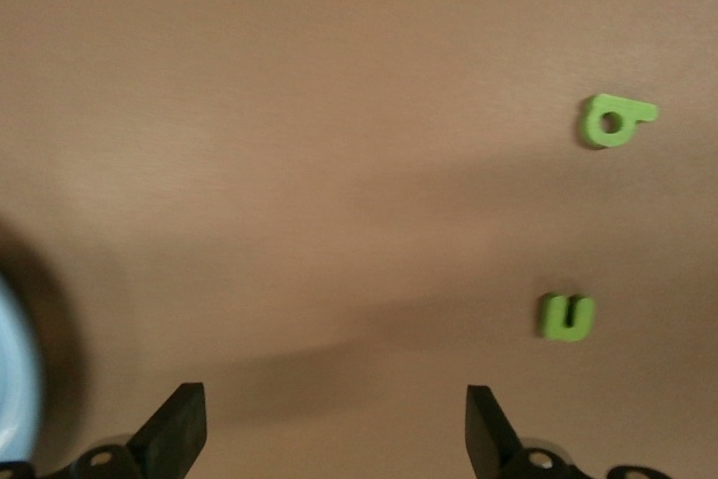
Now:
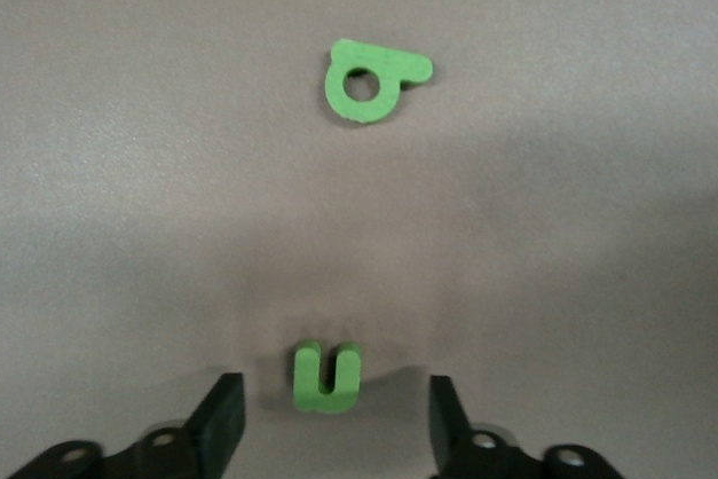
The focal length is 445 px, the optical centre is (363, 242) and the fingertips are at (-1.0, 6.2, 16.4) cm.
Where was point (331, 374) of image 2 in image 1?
[570, 315]
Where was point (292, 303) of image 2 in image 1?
[545, 267]
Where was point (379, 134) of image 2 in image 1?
[619, 154]
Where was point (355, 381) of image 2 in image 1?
[590, 319]
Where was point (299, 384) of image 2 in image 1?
[552, 320]
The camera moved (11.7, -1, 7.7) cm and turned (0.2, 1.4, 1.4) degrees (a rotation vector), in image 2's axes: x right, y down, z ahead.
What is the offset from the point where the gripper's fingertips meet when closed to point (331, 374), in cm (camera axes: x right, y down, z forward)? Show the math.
Match in image 1: (570, 315)
Lens distortion: small
With the camera's turn undone = (570, 315) rotated by (-0.2, -1.4, -1.4) degrees = (559, 311)
Parallax in x = 559 − 331 = 228 px
Pixels from centre = 559 − 363 = 196 px
Depth = (focal length × move right − pixels from centre × move ahead) ÷ parallax = (445 × 11.7 − 196 × 7.7) ÷ 228 = (5206.5 − 1509.2) ÷ 228 = 3697.3 ÷ 228 = 16.2 cm
Right of the camera = (x − centre x) × depth ÷ focal length = (331 − 363) × 16.2 ÷ 445 = -1.2 cm
Down from the camera = (y − centre y) × depth ÷ focal length = (374 − 242) × 16.2 ÷ 445 = 4.8 cm
Offset = (right, down, depth) − fingertips = (-1.2, 4.8, 16.2) − (-1.0, 6.2, 16.4) = (-0.2, -1.4, -0.2) cm
Between the fingers? maybe
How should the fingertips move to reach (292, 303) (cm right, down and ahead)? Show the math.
Match in image 1: (545, 267)
Lens distortion: small
With the camera's turn undone = (545, 267) rotated by (-0.2, -1.4, -1.4) degrees = (533, 264)
Parallax in x = 533 − 292 = 241 px
Pixels from centre = 533 − 363 = 170 px
Depth = (focal length × move right − pixels from centre × move ahead) ÷ parallax = (445 × 11.7 − 170 × 7.7) ÷ 241 = (5206.5 − 1309) ÷ 241 = 3897.5 ÷ 241 = 16.2 cm
Right of the camera = (x − centre x) × depth ÷ focal length = (292 − 363) × 16.2 ÷ 445 = -2.6 cm
Down from the camera = (y − centre y) × depth ÷ focal length = (303 − 242) × 16.2 ÷ 445 = 2.2 cm
Offset = (right, down, depth) − fingertips = (-2.6, 2.2, 16.2) − (-1.0, 6.2, 16.4) = (-1.6, -4.0, -0.2) cm
Between the fingers? no
